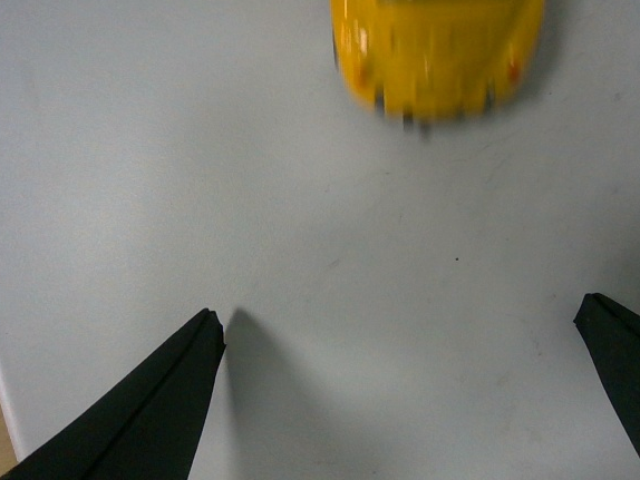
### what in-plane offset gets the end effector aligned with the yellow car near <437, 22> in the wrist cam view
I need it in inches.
right by 0.4; up by 2.3

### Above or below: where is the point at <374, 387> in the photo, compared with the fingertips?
below

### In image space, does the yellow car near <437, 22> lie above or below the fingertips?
above

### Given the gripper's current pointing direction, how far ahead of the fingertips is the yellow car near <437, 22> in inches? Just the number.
0.7

